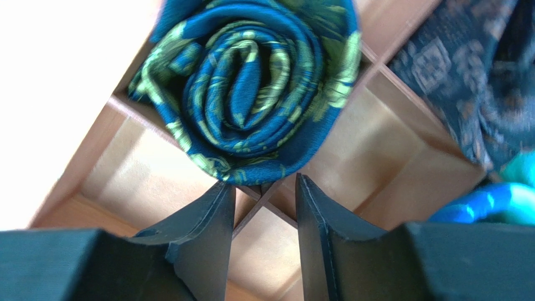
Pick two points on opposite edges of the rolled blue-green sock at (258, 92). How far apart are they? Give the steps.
Actual size: about 9.8 cm
Edges: (128, 92), (349, 92)
Size in the image = 349 - 128 = 221 px
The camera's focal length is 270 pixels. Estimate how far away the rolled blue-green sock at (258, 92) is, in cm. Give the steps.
Depth = focal length * actual size / size in the image = 270 * 9.8 / 221 = 12.0 cm
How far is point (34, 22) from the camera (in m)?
0.143
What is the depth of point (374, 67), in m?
0.130
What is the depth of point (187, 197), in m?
0.184
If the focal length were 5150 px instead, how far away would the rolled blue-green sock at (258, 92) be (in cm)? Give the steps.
Depth = focal length * actual size / size in the image = 5150 * 9.8 / 221 = 228.4 cm
